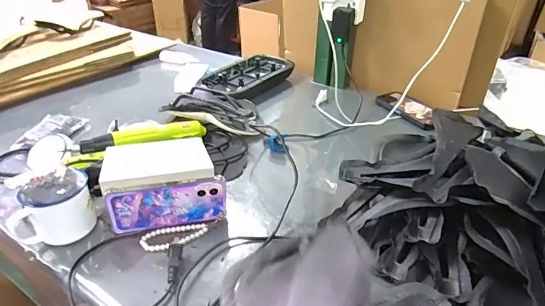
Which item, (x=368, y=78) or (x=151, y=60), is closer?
(x=368, y=78)

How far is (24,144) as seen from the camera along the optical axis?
741 millimetres

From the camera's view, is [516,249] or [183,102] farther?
[183,102]

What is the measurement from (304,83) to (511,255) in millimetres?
729

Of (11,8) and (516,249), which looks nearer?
(516,249)

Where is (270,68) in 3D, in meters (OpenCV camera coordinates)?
(-0.006, -0.239, 1.074)

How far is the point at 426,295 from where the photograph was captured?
44.5 centimetres

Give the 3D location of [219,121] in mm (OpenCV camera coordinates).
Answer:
(-110, -65, 786)

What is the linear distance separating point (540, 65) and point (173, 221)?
7.664 ft

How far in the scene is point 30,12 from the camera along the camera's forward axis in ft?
3.859

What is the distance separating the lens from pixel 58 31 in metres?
1.140

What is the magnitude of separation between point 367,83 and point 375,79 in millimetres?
23

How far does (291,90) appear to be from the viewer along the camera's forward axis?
3.406ft

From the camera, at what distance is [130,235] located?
0.559 meters

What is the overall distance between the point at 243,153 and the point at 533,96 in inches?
82.26

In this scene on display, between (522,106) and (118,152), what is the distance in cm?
229.4

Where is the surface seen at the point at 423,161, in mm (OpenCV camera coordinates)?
(223, 12, 561)

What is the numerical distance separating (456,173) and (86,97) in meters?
0.957

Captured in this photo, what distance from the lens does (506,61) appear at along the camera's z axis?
2.167 m

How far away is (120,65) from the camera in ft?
3.613

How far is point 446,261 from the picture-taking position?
1.669ft

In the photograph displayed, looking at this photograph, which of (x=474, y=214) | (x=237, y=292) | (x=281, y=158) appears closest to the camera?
(x=237, y=292)

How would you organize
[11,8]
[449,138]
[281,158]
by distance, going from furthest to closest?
[11,8], [281,158], [449,138]
